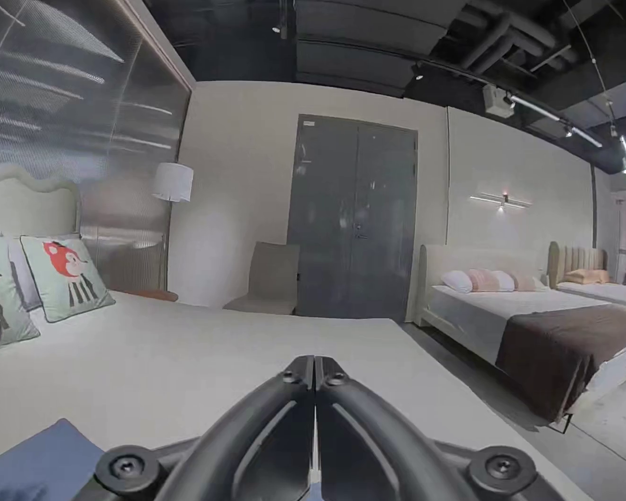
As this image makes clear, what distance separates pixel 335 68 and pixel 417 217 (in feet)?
6.401

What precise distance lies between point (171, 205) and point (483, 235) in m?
3.810

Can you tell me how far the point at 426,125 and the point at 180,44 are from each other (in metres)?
3.557

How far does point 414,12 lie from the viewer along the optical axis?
1475mm

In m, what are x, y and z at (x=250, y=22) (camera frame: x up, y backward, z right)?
(3.009, -2.645, -0.859)

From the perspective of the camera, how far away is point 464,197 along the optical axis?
295.2cm

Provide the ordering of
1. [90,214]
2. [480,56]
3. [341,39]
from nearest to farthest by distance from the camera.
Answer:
[90,214] < [341,39] < [480,56]

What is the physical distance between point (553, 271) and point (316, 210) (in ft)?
11.926

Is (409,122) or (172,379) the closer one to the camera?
(172,379)

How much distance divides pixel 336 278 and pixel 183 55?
3.566m

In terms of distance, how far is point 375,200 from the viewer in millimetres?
2933

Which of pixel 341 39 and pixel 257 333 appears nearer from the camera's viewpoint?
pixel 257 333

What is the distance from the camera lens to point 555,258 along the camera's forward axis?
293.3cm

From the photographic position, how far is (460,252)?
2.795m

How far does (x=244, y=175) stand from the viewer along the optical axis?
281.4 cm

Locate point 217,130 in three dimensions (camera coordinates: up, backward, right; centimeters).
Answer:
(137.4, -277.6, -111.1)

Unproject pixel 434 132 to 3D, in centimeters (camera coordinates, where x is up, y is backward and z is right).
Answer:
(148.2, -293.7, 152.3)

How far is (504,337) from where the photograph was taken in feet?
4.696

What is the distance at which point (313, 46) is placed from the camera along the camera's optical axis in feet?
7.030

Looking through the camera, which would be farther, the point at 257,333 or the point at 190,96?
the point at 190,96

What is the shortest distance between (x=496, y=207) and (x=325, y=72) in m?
2.759

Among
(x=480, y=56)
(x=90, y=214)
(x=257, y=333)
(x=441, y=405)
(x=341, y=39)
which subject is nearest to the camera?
(x=441, y=405)

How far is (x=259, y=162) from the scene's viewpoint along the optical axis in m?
2.823
